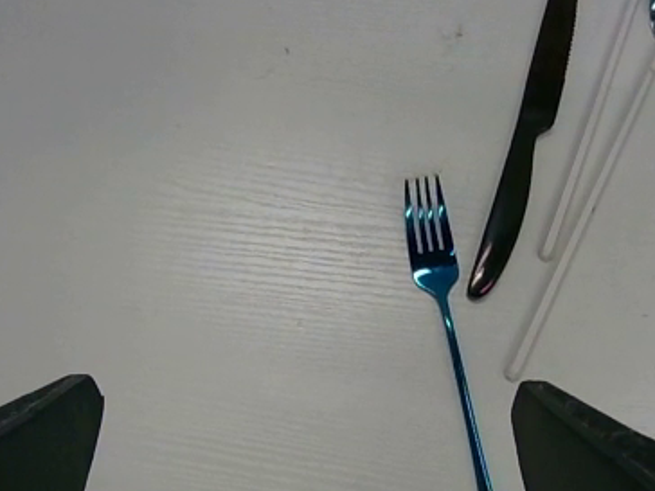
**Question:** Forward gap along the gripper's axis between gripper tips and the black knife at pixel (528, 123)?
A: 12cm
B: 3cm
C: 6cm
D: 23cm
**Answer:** D

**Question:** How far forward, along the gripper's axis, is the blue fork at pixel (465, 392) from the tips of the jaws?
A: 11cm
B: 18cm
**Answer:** A

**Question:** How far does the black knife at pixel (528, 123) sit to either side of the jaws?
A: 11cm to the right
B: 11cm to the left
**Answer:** A

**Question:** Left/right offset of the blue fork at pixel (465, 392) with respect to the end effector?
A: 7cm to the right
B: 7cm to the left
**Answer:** A

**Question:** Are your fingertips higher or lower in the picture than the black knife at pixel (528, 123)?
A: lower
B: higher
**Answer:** A

